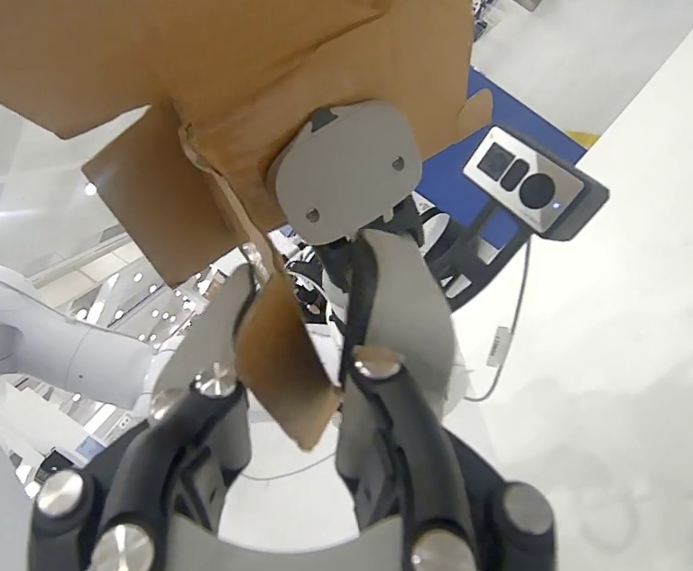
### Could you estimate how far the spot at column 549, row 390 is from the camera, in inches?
The depth is 16.7 inches.

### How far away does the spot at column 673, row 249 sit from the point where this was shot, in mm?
Looks like 407 millimeters.

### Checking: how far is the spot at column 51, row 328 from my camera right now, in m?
It's roughly 0.479 meters from the lens.

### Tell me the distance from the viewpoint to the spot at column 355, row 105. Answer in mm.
It's 131 millimeters away.

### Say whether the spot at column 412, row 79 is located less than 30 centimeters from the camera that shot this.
yep

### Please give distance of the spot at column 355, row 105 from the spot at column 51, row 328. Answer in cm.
Roughly 50.8 centimeters.

